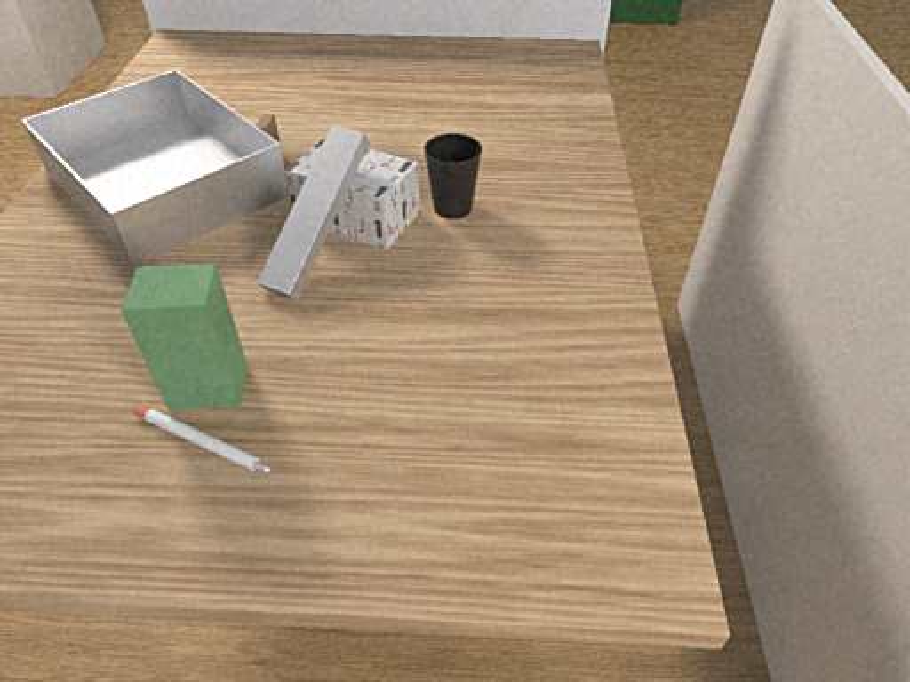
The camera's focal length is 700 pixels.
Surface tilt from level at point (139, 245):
90 degrees
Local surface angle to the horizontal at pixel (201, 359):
90 degrees
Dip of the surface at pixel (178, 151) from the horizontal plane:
0 degrees
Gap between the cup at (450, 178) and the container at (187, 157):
17.4 cm
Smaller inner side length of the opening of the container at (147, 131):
20.4 cm
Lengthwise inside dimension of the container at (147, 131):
26.0 cm
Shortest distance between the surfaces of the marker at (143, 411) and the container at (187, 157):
21.7 cm
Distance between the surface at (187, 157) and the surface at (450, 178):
38.9 cm
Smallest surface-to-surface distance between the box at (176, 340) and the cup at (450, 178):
29.5 cm
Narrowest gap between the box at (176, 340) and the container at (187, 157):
17.8 cm
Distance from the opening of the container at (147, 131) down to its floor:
7.2 cm
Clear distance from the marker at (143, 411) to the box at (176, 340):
0.8 cm
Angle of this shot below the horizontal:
46 degrees
